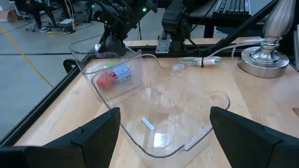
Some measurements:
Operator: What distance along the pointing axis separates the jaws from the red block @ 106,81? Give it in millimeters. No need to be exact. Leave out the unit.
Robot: 313
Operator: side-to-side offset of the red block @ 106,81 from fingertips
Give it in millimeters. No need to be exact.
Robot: 137 left
